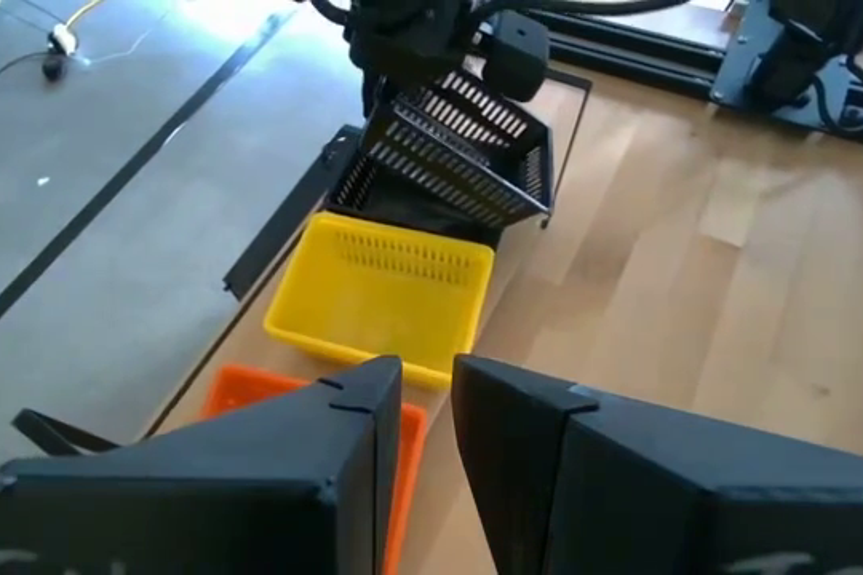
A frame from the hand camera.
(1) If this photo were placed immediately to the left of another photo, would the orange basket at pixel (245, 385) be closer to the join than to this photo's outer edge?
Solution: no
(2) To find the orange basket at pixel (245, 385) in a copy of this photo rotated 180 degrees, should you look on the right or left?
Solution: right
